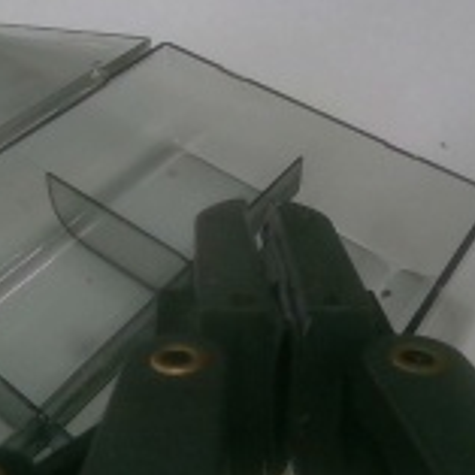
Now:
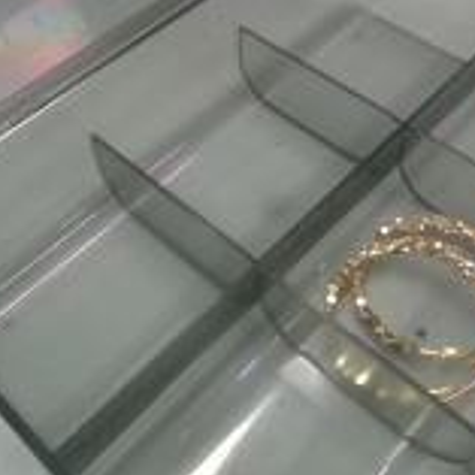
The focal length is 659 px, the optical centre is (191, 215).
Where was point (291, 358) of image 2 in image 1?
out of view
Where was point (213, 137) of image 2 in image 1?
[26, 276]
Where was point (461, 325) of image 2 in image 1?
hidden
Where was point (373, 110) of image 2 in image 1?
[165, 250]
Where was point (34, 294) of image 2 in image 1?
out of view
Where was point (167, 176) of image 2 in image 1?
out of view
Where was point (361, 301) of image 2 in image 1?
hidden
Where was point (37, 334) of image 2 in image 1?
out of view
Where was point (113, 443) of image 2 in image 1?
out of view
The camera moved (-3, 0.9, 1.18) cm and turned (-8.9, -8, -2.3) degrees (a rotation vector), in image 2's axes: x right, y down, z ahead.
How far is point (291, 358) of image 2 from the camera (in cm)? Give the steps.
In image 1: out of view, so can't triangulate
Depth by eye ≈ 16.2 cm
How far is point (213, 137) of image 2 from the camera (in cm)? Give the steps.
In image 1: (26, 276)
Lens distortion: small
With the camera's turn undone = (26, 276) rotated by (8.9, 8, 2.3) degrees = (121, 168)
Disparity in x = 121 - 213 = -92 px
Pixels from centre = 121 - 191 = -70 px
Depth = (focal length * move right - pixels from centre * move ahead) / disparity = (659 * (-3) - (-70) * 1.18) / (-92) = (-1977 - (-82.6)) / (-92) = -1894.4 / (-92) = 20.6 cm
